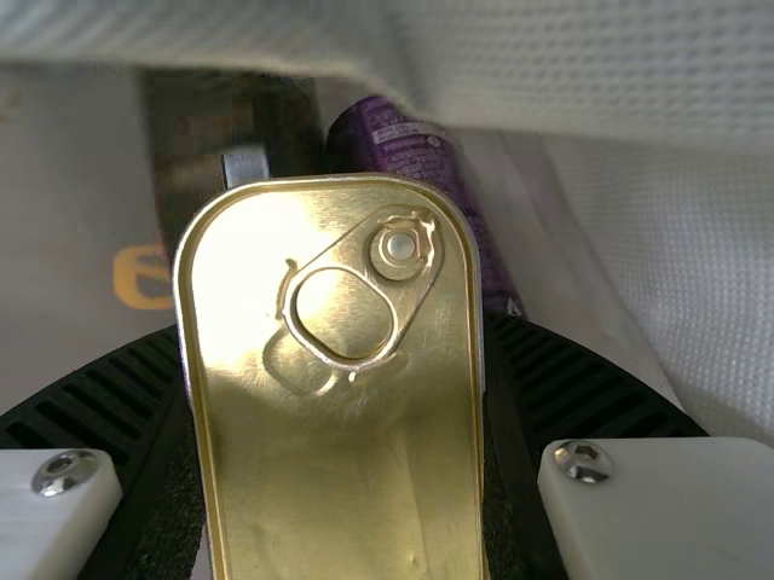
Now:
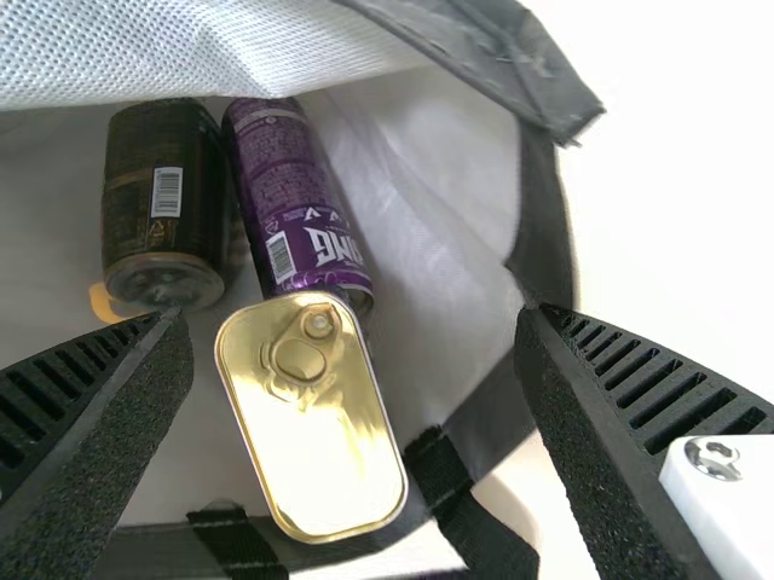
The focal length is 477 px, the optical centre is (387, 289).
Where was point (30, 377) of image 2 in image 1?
on the gripper
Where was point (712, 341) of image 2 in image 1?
out of view
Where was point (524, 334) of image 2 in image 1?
on the gripper
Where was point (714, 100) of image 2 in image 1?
out of view
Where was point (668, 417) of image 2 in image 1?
on the gripper
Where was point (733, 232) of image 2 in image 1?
out of view
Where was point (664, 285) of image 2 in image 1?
out of view
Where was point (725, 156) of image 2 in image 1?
out of view
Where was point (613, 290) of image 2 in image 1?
out of view
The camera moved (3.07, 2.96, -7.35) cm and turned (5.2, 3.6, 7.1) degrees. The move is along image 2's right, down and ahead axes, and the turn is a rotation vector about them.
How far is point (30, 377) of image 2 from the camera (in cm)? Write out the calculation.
In image 1: it moves with the camera, so can't triangulate
Depth ≈ 8.1 cm
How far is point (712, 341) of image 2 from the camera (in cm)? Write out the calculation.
In image 1: out of view, so can't triangulate
Depth ≈ 24.7 cm
